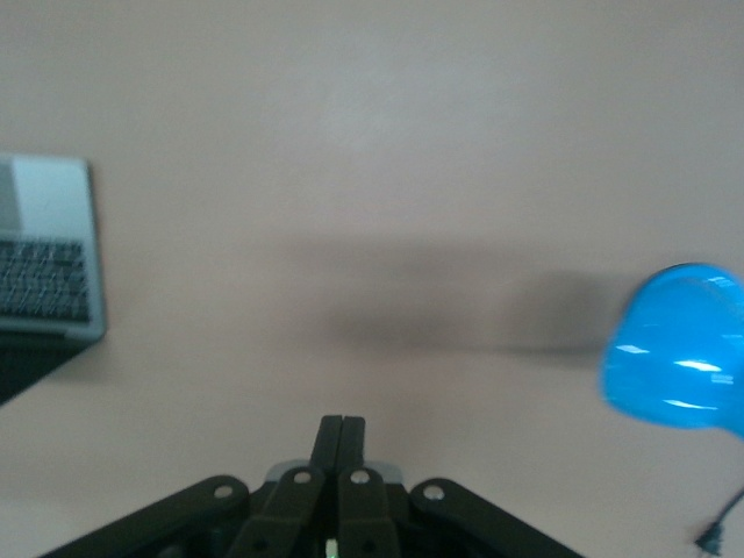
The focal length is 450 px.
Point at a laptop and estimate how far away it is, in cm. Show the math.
Location: (52, 319)
Opposite edges: (52, 157), (52, 370)
Apparent span = 370 - 157 = 213 px
Real span ≈ 23.6 cm
Distance = focal length * real span / apparent span = 450 * 23.6 / 213 = 49.9 cm
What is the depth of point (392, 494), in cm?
11.7
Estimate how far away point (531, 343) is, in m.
0.541
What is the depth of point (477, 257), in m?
0.516
